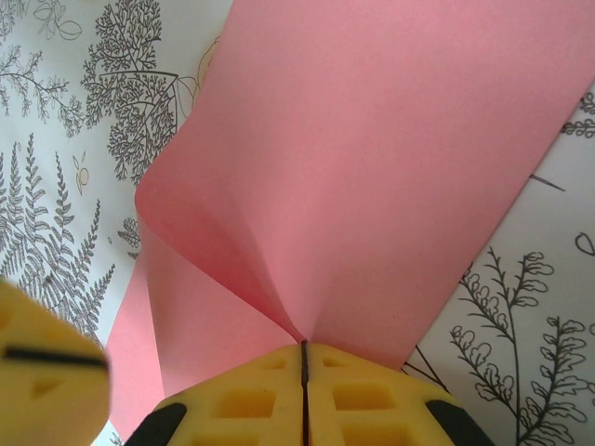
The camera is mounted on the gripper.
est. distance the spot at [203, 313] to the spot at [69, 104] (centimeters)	12.1
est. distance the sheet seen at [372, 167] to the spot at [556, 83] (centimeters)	3.8
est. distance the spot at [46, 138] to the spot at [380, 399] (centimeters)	19.0
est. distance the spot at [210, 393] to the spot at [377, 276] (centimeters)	4.4
